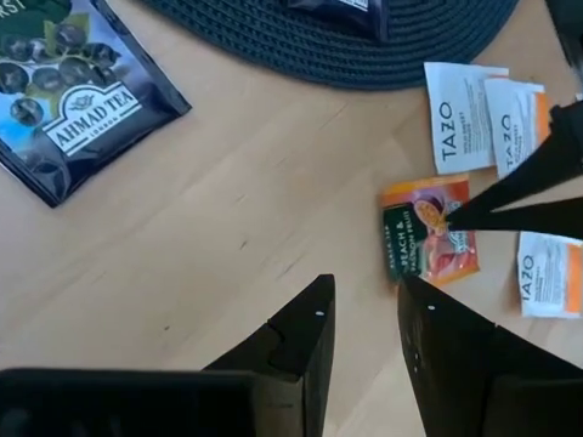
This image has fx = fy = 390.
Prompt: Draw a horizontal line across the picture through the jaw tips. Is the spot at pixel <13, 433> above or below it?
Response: In the picture, the spot at pixel <13, 433> is below the jaw tips.

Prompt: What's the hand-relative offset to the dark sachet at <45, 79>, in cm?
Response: Roughly 10.4 cm left, 5.6 cm up and 4.6 cm forward.

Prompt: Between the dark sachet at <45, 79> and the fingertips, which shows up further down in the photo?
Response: The fingertips are further down in the photo.

